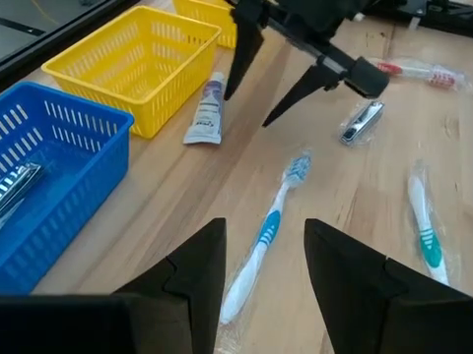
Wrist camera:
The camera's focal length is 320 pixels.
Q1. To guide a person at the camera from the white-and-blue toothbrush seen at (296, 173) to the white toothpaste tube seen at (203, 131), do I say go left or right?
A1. Left.

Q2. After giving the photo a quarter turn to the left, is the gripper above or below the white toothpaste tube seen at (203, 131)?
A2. Above.

